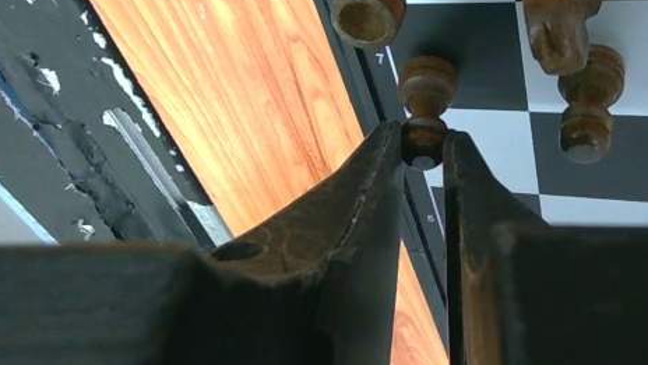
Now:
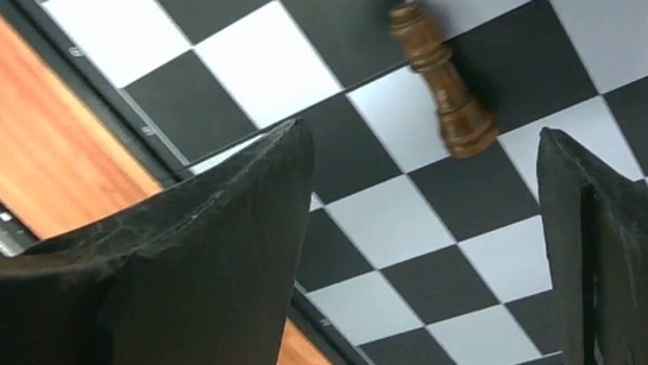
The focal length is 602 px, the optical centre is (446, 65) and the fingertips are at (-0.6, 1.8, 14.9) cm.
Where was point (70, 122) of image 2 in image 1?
[310, 138]
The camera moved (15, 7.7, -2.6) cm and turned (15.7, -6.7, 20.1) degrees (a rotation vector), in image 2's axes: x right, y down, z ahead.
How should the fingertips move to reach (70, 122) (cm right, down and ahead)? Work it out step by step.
In image 1: (310, 138)
Lens distortion: small
With the camera's turn undone = (310, 138) rotated by (-15.7, 6.7, -20.1) degrees = (439, 344)
Shift in x = 439 - 70 = 369 px
Pixels from centre = 439 - 446 = -7 px
Depth = (focal length × move right - pixels from centre × move ahead) / shift = (602 × 15 - (-7) × (-2.6)) / 369 = (9030 - 18.2) / 369 = 9011.8 / 369 = 24.4 cm
Right of the camera ≈ -15.4 cm
Down from the camera ≈ 2.3 cm
From the fingertips = (right, down, depth) - fingertips = (-15.4, 2.3, 24.4) - (-0.6, 1.8, 14.9) = (-14.8, 0.5, 9.5) cm
Would closing now pinch that exact spot? no
